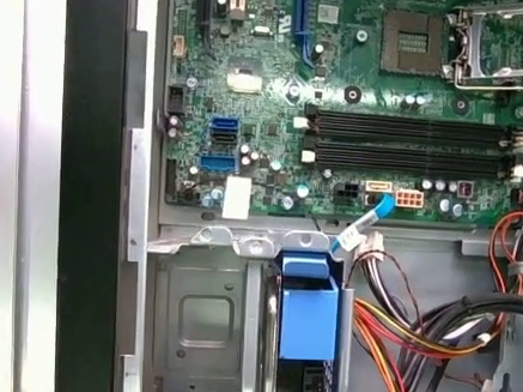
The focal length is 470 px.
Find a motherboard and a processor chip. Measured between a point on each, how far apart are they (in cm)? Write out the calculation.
Motherboard: pixel (311, 89), depth: about 30.8 cm
Processor chip: pixel (413, 35), depth: about 31.1 cm
Offset in the image plane: about 7.7 cm
Depth offset = 31.1 - 30.8 = 0.3 cm
Total distance = sqrt(offset in the image plane^2 + depth offset^2) = sqrt(7.7^2 + 0.3^2) = 7.7 cm
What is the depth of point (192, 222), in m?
0.312
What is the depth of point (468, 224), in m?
0.328
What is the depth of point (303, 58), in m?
0.299
